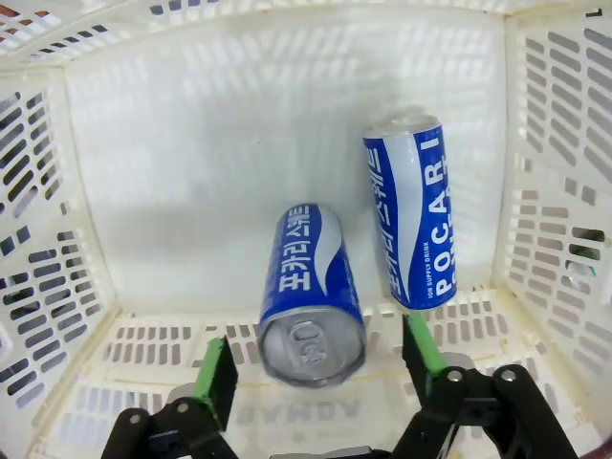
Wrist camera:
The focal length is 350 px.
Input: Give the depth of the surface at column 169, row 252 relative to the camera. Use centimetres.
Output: roughly 27.6 centimetres
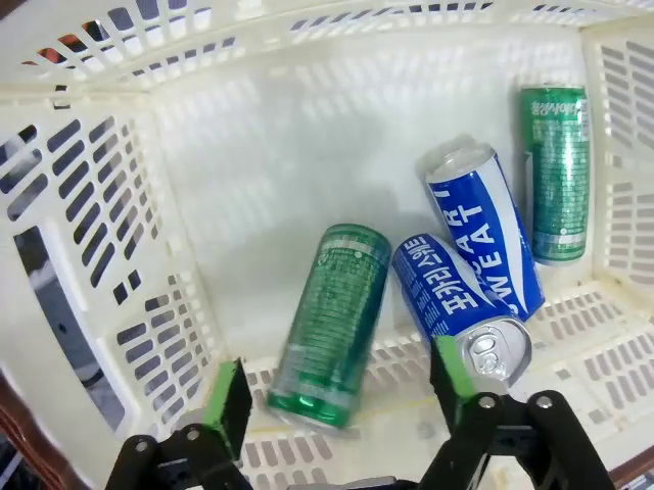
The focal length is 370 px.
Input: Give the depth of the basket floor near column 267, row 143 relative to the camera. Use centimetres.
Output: roughly 25.3 centimetres
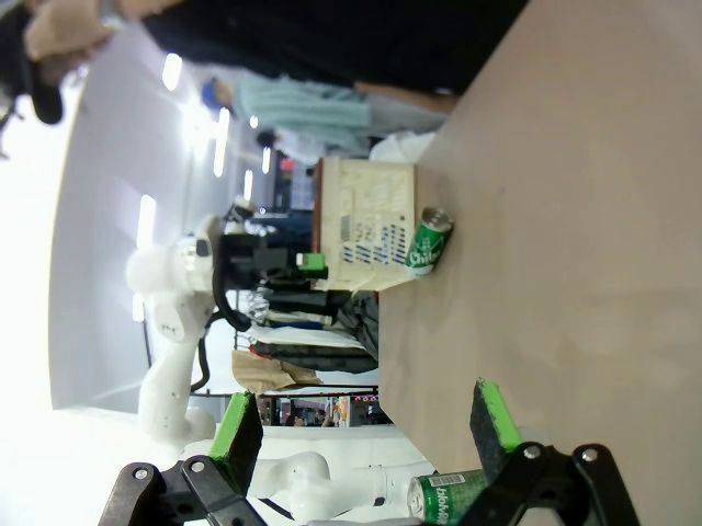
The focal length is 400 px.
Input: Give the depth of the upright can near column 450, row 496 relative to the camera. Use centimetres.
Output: roughly 29.7 centimetres
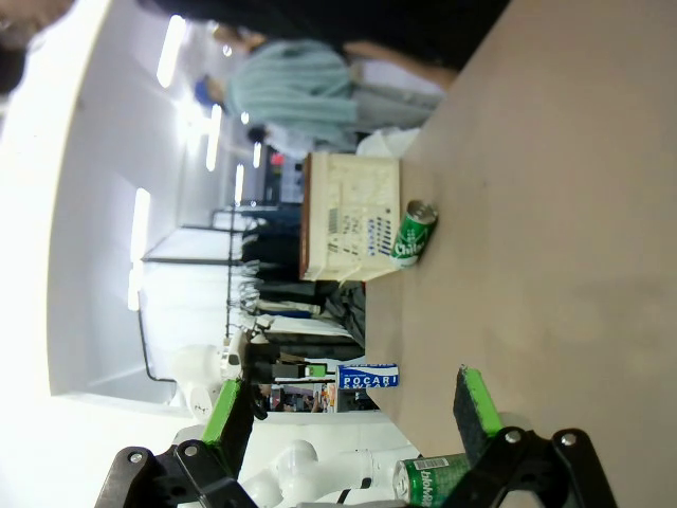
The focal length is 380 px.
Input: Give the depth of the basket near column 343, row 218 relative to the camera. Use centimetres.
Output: roughly 80.7 centimetres
